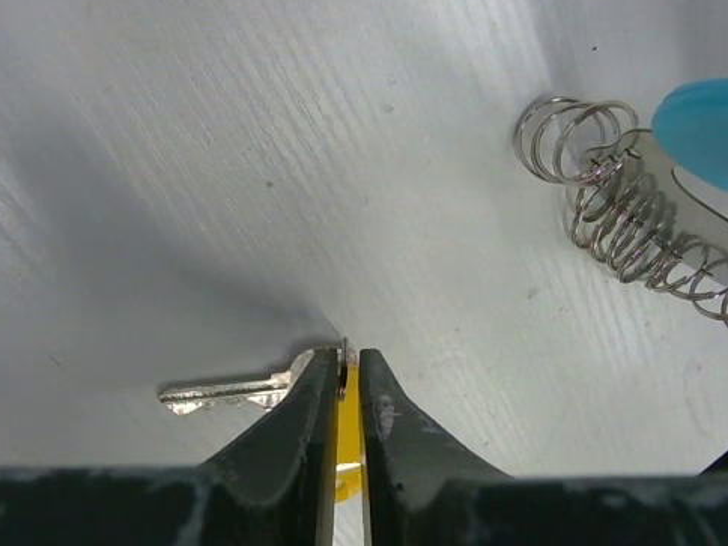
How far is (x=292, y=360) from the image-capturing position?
0.15 meters

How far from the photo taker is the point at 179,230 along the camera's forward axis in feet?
0.43

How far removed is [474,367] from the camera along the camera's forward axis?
18.4 cm

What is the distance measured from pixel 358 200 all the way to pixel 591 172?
74 mm

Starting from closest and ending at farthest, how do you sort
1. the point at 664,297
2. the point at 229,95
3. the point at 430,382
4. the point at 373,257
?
the point at 229,95, the point at 373,257, the point at 430,382, the point at 664,297

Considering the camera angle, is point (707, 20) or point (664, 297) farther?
point (664, 297)

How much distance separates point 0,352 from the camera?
124 millimetres

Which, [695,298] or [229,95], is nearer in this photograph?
[229,95]

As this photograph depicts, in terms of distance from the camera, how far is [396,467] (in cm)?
7.6

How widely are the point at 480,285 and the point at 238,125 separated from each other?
8.4 cm

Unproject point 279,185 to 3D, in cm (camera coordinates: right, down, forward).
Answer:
(-2.0, -2.0, 13.6)

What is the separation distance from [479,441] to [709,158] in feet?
0.40

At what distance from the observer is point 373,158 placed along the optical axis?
0.14 m

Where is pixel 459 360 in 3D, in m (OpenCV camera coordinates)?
(0.029, 0.027, 0.180)

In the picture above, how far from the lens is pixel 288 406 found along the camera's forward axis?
0.332 ft

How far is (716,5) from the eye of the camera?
0.17 metres

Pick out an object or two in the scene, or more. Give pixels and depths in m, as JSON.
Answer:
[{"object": "key", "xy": [224, 394], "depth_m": 0.150}, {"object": "table", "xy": [166, 103], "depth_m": 0.120}]

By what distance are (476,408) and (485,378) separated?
11 millimetres
